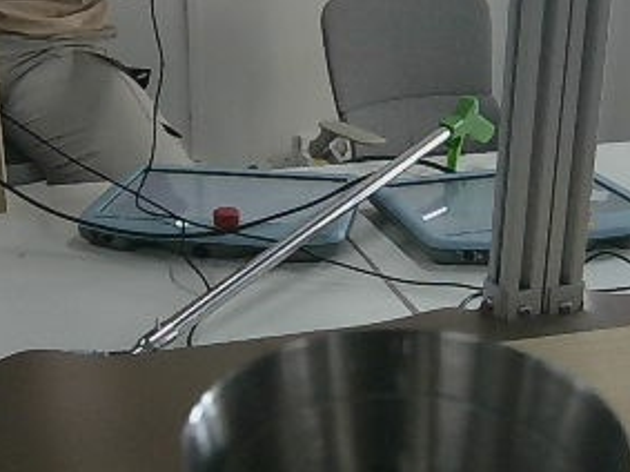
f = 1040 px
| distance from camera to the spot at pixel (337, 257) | 1.13 metres |
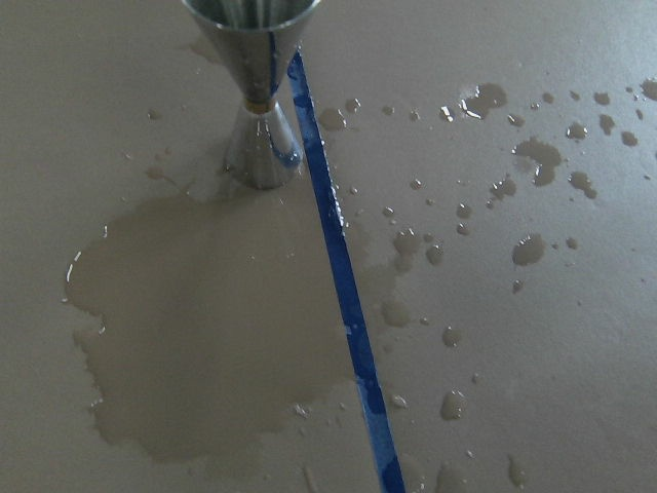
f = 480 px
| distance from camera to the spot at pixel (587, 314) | 0.25 metres |
